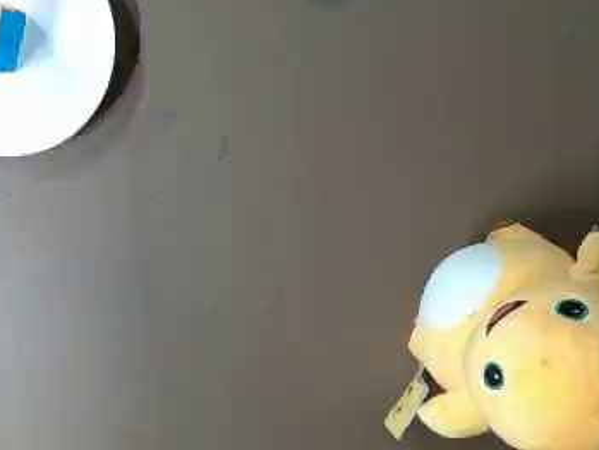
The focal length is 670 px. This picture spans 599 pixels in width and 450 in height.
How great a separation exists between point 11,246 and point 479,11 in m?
0.438

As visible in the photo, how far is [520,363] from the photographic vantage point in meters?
0.380

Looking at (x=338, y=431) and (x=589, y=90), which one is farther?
(x=338, y=431)

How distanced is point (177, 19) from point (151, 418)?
348 millimetres

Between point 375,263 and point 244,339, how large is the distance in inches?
5.27

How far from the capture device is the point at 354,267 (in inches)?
22.88

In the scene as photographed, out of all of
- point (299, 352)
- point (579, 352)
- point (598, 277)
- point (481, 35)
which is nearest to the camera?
point (579, 352)

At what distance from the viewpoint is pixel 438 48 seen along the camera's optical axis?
1.822 feet

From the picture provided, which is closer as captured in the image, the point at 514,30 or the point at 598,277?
the point at 598,277

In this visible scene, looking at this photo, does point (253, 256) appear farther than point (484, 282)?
Yes

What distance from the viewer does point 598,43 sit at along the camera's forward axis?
0.557 metres

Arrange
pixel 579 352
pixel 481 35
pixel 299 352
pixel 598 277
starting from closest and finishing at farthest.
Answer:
pixel 579 352 → pixel 598 277 → pixel 481 35 → pixel 299 352

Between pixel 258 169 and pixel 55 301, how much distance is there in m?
0.214

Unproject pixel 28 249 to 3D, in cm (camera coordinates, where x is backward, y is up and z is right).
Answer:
(-57.3, -2.2, -23.6)

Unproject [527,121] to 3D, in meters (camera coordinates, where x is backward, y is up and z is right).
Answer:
(-0.565, 0.085, 0.190)

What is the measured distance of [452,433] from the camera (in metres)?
0.497

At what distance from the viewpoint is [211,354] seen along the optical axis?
59.0 centimetres

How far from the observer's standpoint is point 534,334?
1.257ft

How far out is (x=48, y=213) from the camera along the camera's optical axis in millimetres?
569

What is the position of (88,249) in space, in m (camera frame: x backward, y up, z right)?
(-0.574, -0.022, -0.183)

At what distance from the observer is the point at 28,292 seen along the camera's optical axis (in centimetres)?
57.9

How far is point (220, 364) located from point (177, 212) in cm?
14.2

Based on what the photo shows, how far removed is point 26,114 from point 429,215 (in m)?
0.344
